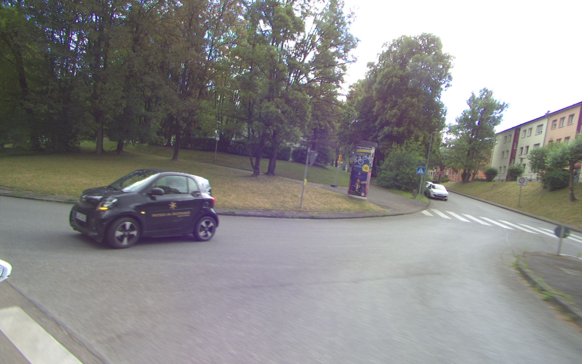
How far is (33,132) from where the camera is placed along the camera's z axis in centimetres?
2528

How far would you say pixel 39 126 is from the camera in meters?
22.8

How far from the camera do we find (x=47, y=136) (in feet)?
74.5

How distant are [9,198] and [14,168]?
693 centimetres

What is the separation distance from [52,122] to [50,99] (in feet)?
13.6

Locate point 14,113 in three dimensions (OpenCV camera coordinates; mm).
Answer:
(-20240, -5327, 21756)

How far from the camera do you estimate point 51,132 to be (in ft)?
75.4

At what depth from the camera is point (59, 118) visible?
23.4 m

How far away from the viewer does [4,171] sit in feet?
46.8

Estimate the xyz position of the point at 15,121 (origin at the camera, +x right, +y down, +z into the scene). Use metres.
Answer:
(-19.86, -4.77, 21.47)

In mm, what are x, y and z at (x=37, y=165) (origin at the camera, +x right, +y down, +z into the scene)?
(-14517, -1338, 17026)

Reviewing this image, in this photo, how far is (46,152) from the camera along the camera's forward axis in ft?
82.6

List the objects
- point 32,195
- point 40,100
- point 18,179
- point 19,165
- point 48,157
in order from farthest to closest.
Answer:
point 48,157 → point 40,100 → point 19,165 → point 18,179 → point 32,195

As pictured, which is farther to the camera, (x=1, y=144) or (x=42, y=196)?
(x=1, y=144)

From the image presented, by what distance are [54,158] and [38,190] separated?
12.8 m

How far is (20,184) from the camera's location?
12231 mm

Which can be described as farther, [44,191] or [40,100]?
[40,100]

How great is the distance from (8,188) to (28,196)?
8.10 feet

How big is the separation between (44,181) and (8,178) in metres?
1.69

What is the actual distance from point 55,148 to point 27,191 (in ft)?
49.7

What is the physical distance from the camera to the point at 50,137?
22951 millimetres

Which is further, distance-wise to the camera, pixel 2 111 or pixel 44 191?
pixel 2 111

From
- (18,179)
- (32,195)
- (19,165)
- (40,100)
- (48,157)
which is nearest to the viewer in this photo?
(32,195)
